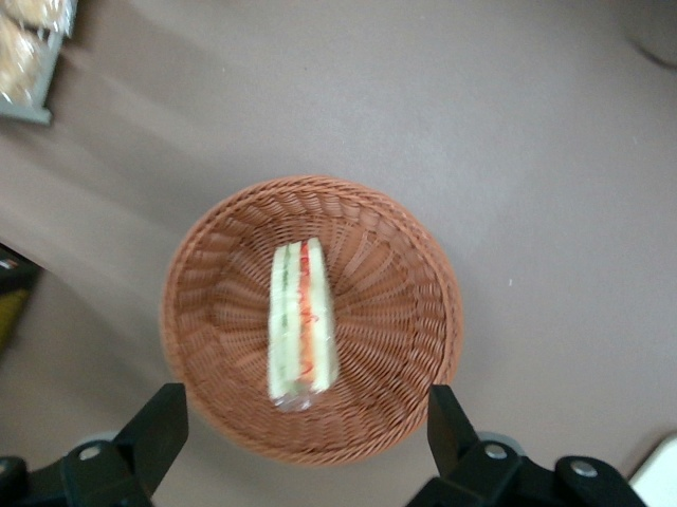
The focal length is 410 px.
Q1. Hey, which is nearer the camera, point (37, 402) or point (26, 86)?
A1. The nearer one is point (26, 86).

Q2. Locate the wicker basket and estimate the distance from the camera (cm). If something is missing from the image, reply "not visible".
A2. (222, 317), 44 centimetres

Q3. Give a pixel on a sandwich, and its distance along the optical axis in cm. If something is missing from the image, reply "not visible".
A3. (302, 327), 35 centimetres

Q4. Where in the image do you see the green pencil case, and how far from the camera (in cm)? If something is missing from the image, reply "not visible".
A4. not visible

